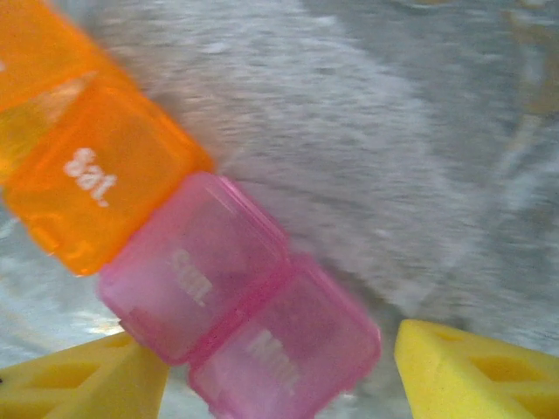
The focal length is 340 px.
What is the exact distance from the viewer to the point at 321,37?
9.0cm

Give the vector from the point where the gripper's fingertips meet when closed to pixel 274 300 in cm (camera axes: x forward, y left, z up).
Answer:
(-2.2, 0.2, 1.6)

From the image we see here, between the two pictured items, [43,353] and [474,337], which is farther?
[43,353]

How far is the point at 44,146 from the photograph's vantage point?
7.3cm

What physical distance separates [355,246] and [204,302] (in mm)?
44

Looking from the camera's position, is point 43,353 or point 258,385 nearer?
point 258,385

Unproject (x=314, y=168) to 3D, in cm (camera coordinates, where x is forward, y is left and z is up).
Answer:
(9.3, -0.9, 1.1)

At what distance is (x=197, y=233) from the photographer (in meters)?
0.07

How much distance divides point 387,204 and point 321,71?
0.04 meters

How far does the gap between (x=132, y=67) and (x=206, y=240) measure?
58 mm

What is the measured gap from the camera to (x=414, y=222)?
9.2 centimetres

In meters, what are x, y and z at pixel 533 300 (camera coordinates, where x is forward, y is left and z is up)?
(0.091, -0.068, -0.024)

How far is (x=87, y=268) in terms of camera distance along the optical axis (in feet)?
0.25

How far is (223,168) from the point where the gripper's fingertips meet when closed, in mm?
50

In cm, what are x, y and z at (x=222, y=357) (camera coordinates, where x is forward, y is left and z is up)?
(7.2, 1.2, -3.1)

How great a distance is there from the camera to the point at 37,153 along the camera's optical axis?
73 millimetres

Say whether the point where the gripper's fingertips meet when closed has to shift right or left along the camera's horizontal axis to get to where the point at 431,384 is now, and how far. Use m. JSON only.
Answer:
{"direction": "right", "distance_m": 0.033}

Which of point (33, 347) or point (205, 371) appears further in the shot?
point (33, 347)

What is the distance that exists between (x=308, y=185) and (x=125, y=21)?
6.8 centimetres

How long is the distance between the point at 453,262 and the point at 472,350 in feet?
0.08

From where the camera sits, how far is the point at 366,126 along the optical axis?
91mm

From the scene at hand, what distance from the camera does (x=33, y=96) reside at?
74 millimetres

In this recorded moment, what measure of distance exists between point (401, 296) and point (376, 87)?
0.06 metres

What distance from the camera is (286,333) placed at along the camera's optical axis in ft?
0.23
